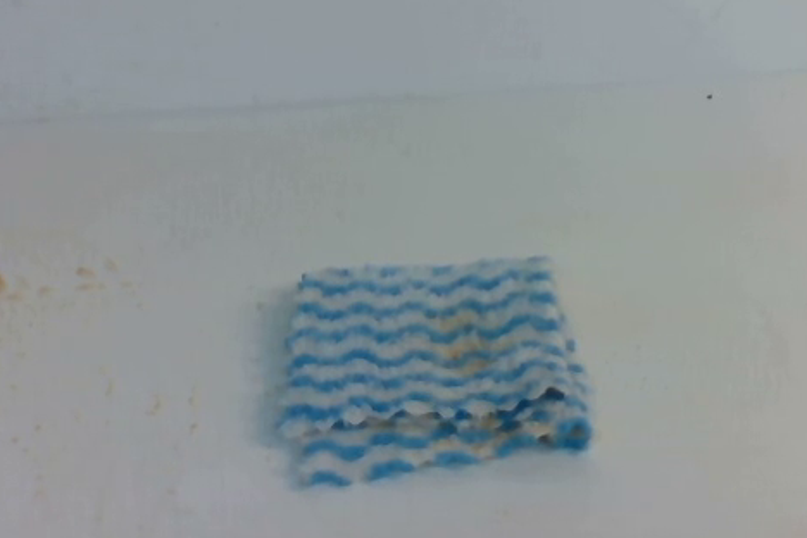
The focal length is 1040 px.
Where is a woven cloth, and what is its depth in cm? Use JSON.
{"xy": [425, 366], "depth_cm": 39.5}
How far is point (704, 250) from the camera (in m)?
0.49
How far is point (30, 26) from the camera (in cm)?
55.0
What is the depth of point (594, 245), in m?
0.49
